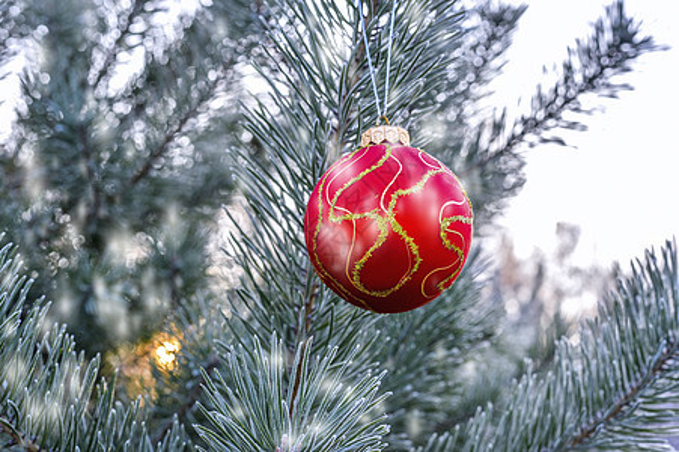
How wide does the red christmas ornament ball measure (inches)? A rough figure will do. Number only.
Answer:
3
From this vantage point, how far off is the red christmas ornament ball (inches)? A rough figure will do. Number only.
Answer:
11
